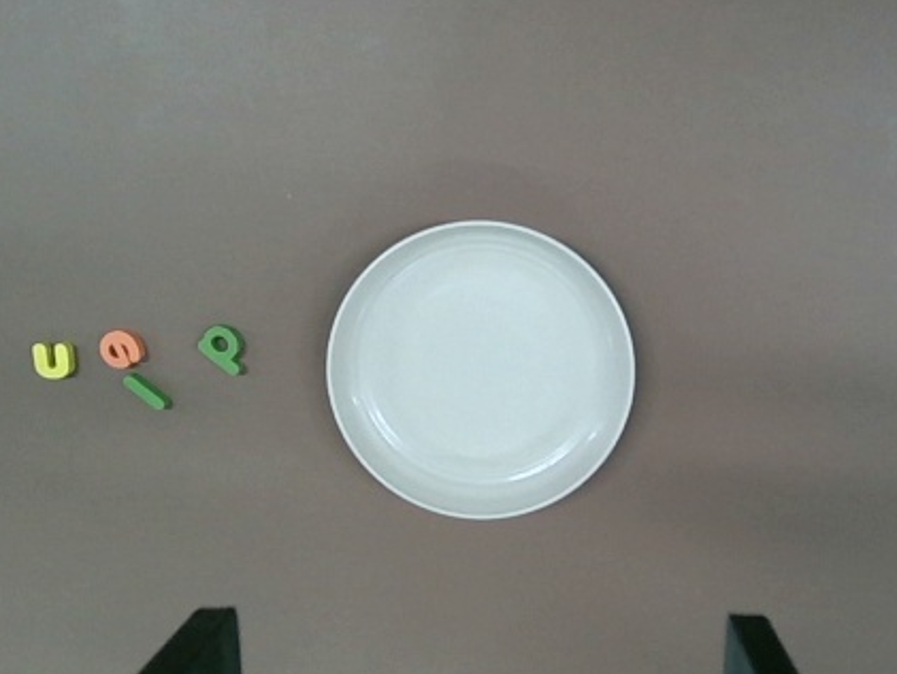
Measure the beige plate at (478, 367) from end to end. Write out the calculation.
Real size ≈ 19.9 cm
Endpoints: (327, 370), (635, 370)
Apparent size = 635 - 327 = 308 px
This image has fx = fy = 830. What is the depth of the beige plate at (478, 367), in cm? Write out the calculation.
Depth = focal length · real size / apparent size = 830 · 19.9 / 308 = 53.6 cm
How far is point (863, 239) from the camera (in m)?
0.536
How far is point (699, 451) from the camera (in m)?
0.565
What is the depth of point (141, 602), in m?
0.592
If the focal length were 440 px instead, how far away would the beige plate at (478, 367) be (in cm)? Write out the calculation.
Depth = focal length · real size / apparent size = 440 · 19.9 / 308 = 28.4 cm
